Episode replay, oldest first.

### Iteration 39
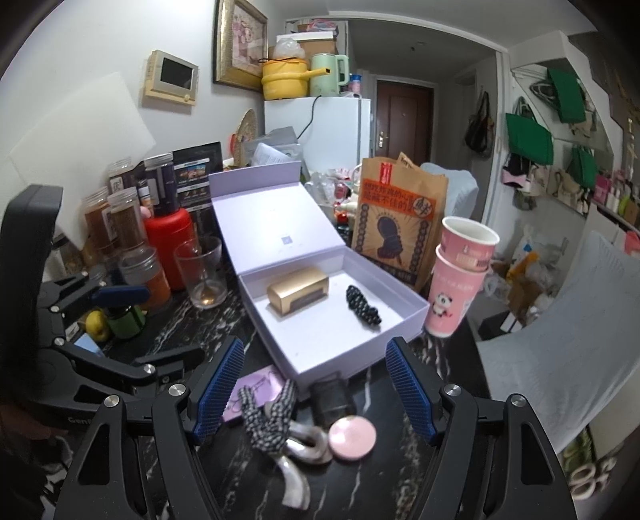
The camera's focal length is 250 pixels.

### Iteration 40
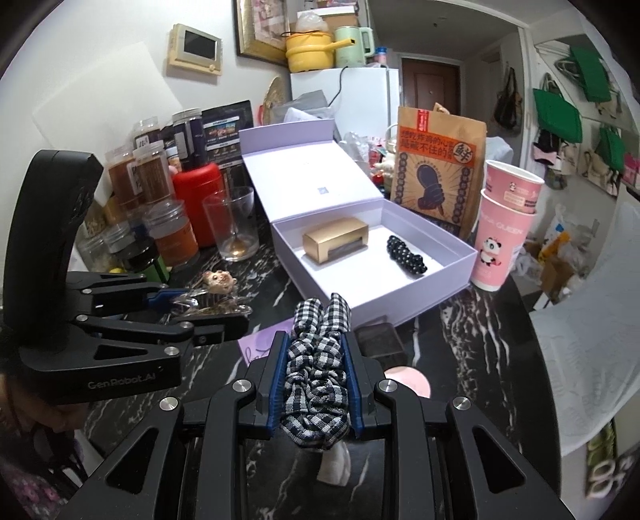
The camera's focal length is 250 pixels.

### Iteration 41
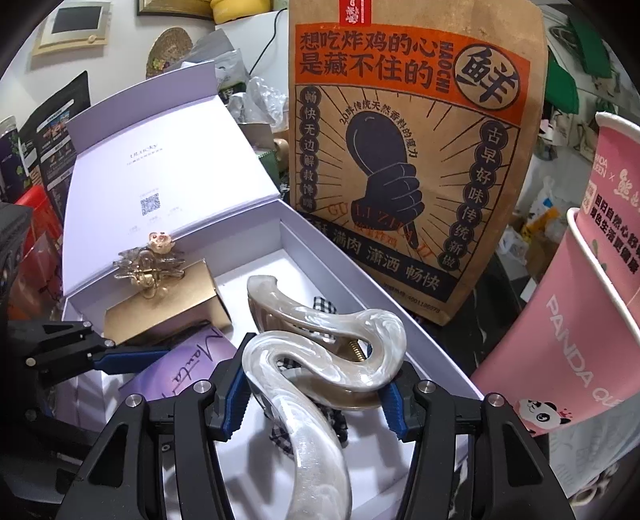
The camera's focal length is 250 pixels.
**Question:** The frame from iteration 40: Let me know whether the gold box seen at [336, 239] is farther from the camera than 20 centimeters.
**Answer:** Yes.

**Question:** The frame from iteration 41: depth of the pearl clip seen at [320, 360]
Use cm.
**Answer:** 8.6 centimeters.

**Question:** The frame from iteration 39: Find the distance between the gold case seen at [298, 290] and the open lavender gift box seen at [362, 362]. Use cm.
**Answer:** About 15.9 centimeters.

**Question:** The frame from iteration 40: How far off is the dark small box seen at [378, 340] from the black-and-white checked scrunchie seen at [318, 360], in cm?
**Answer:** roughly 13.0 centimeters

